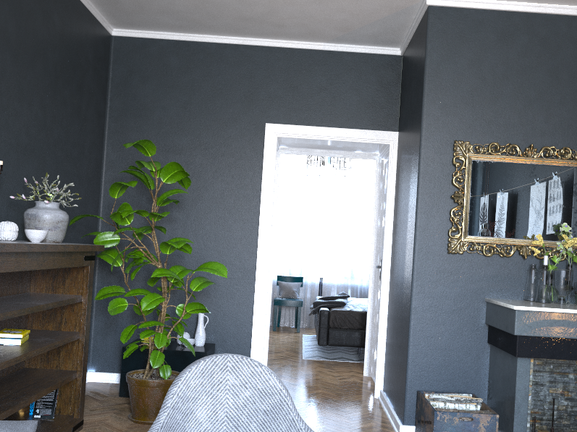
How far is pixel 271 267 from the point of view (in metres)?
6.40

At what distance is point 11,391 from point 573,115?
12.8 feet

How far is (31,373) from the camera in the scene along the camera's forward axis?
3940 mm

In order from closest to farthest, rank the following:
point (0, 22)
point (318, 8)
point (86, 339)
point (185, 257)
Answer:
point (0, 22), point (86, 339), point (318, 8), point (185, 257)

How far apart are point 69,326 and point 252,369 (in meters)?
2.12

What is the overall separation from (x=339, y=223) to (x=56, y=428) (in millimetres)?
6689

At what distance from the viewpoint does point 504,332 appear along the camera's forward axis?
12.9 ft

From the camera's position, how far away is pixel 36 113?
4180 millimetres

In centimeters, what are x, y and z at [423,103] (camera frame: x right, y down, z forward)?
(93, -77, 438)

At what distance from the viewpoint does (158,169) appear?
4.60 metres

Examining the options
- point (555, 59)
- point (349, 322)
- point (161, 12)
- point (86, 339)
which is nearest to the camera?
point (86, 339)

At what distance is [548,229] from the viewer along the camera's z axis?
429 cm

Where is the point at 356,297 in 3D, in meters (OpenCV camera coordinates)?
(1.06, 1.27, 9.96)

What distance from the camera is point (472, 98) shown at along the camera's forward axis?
4373 mm

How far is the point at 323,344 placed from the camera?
7.15 meters

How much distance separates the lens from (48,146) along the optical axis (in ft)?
14.4

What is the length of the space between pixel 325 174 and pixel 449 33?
5.75 meters

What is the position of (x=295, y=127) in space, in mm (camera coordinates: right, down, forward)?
(57, -751, 5500)

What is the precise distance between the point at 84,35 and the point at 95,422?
9.29 ft

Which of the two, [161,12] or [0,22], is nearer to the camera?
[0,22]

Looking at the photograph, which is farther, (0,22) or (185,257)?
(185,257)

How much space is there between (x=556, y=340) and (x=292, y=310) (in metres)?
6.48

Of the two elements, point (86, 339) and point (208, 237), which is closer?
point (86, 339)
